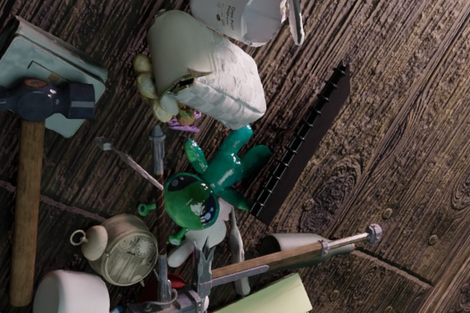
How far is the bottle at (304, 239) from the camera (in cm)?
128.6
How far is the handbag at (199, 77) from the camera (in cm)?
100.8
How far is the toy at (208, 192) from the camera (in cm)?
111.4
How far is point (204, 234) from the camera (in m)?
1.145
